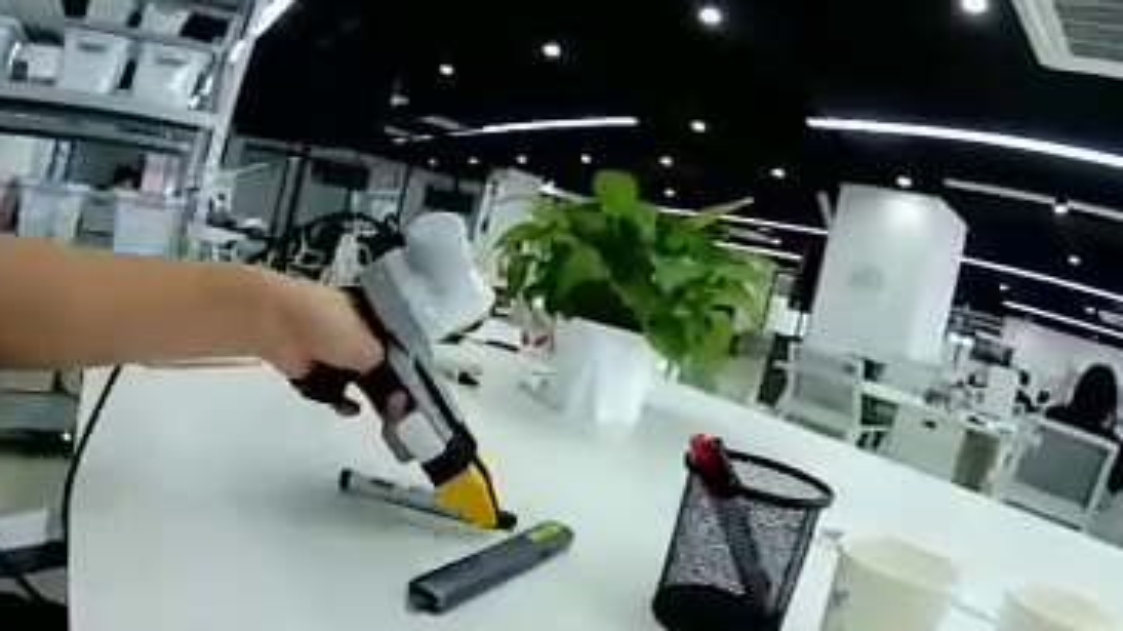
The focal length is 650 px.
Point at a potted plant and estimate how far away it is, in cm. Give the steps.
Location: (641, 284)
Endpoints: (596, 178), (670, 360)
Size in the image = √((670 − 596)² + (360 − 178)²) = 196 px
Physical size ≈ 25.4 cm
Distance from the camera = focal length × physical size / size in the image = 650 × 25.4 / 196 = 84.2 cm
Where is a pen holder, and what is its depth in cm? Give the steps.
Location: (736, 546)
Endpoints: (675, 533), (797, 574)
Size in the image = √((797 − 675)² + (574 − 533)²) = 129 px
Physical size ≈ 7.2 cm
Distance from the camera = focal length × physical size / size in the image = 650 × 7.2 / 129 = 36.3 cm
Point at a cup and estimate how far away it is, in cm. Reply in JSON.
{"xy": [896, 586], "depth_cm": 28.1}
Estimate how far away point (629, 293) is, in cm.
78.6
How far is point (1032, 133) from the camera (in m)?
3.250
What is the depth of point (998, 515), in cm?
85.1
